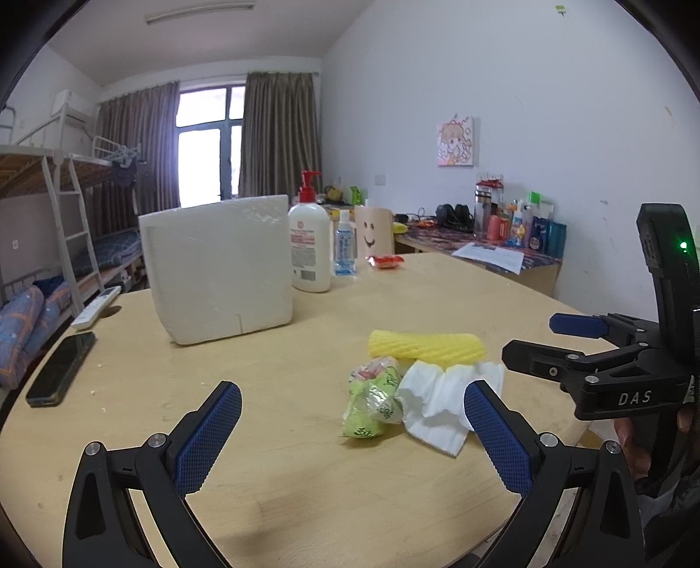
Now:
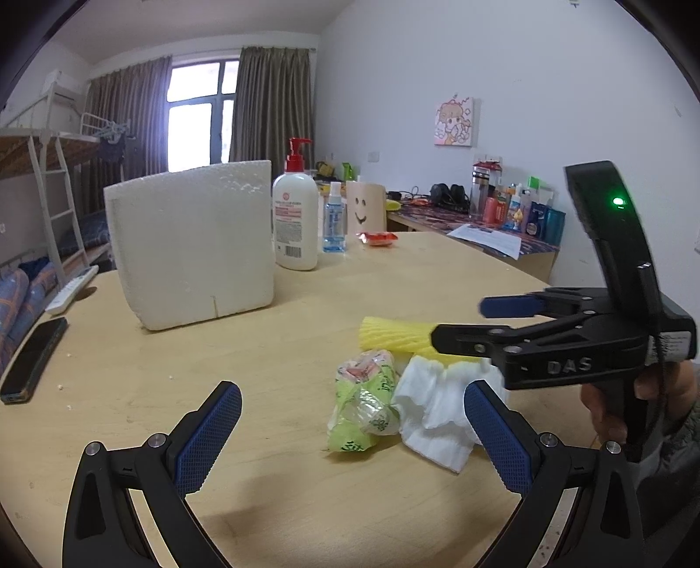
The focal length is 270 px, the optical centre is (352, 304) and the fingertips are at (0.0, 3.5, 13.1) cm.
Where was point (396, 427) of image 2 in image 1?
[400, 417]
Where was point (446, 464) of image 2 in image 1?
[444, 448]
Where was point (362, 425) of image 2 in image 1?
[371, 413]
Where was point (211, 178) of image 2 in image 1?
[235, 210]
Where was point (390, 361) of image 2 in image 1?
[394, 365]
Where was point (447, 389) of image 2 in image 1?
[444, 386]
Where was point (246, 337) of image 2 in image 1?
[269, 350]
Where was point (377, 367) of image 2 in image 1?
[383, 369]
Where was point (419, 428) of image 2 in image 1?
[420, 418]
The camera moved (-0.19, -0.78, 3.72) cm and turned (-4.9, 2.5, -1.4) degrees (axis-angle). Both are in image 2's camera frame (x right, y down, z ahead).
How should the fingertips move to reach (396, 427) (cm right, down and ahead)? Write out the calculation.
Same point in image 1: (400, 417)
Lens distortion: small
With the camera's turn undone = (400, 417) rotated by (4.9, -2.5, 1.4) degrees = (384, 391)
Disparity in y = 391 - 427 = -36 px
Pixels from centre = 391 - 304 = 87 px
Depth = (focal length · move down - pixels from centre · move ahead) / disparity = (270 · (-0.78) - 87 · 3.72) / (-36) = (-210.6 - 323.64) / (-36) = -534.24 / (-36) = 14.8 cm
Right of the camera ≈ 2.7 cm
Down from the camera ≈ 7.4 cm
Offset = (right, down, depth) - fingertips = (2.7, 7.4, 14.8) - (0.0, 3.5, 13.1) = (2.7, 3.9, 1.7) cm
Would closing now pinch that exact spot? no
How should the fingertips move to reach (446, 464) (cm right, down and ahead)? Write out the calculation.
Same point in image 1: (444, 448)
Lens distortion: too large to triangulate
Estimated depth ≈ 13.4 cm
Right of the camera ≈ 5.7 cm
Down from the camera ≈ 9.6 cm
Offset = (right, down, depth) - fingertips = (5.7, 9.6, 13.4) - (0.0, 3.5, 13.1) = (5.7, 6.1, 0.3) cm
Would closing now pinch that exact spot? no
